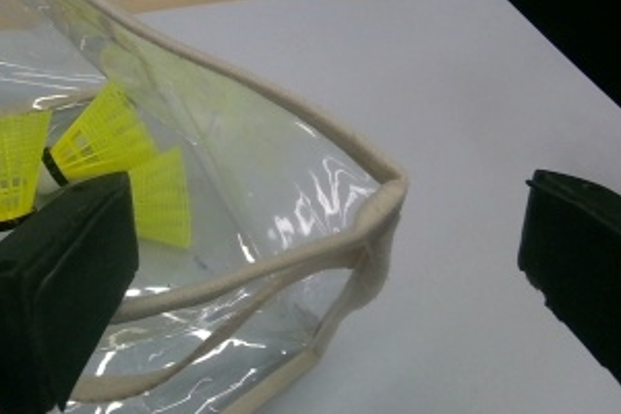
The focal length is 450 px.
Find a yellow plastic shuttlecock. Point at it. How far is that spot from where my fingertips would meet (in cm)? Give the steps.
Where the fingertips would meet: pixel (325, 191), depth ~ 11.2 cm
Yellow plastic shuttlecock: pixel (104, 143), depth ~ 28.1 cm
Forward = object depth - fingertip depth = 28.1 - 11.2 = 16.9 cm
Right of the fingertips ~ -12.2 cm
Down from the fingertips ~ -2.0 cm
Distance = sqrt(forward**2 + right**2 + down**2) = sqrt(16.9**2 + (-12.2)**2 + (-2.0)**2) = 20.9 cm
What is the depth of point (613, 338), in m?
0.072
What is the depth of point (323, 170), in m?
0.368
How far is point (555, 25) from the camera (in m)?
0.693
